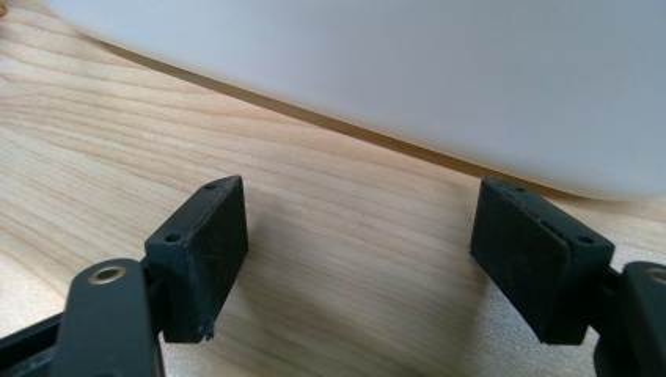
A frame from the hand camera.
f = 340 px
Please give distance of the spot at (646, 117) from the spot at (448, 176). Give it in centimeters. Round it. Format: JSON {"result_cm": 5}
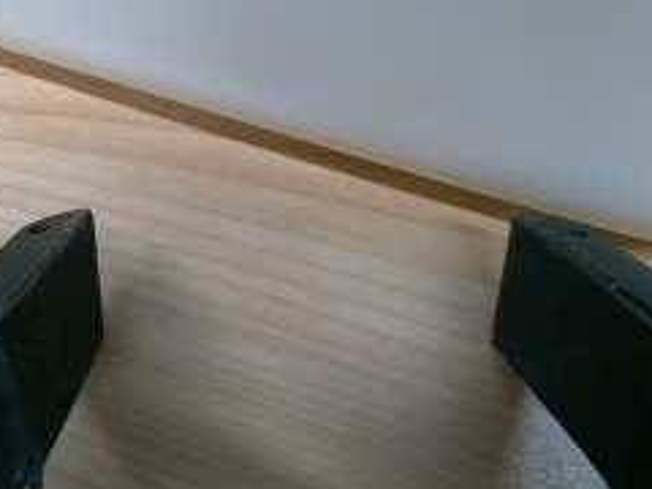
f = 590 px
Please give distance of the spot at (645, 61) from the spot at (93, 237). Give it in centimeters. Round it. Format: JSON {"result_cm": 9}
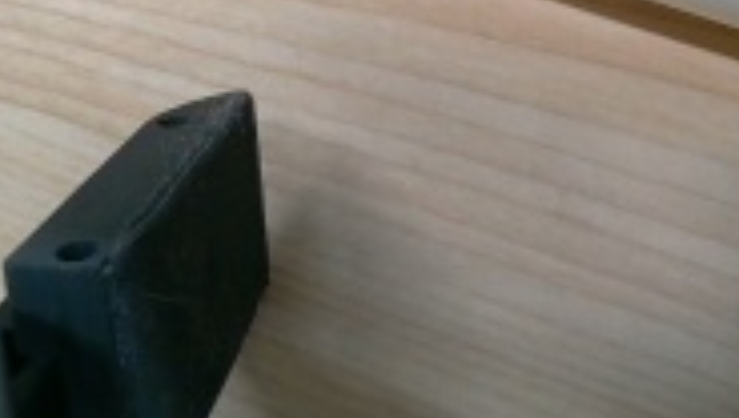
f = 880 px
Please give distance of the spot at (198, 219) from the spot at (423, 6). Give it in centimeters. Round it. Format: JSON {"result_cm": 6}
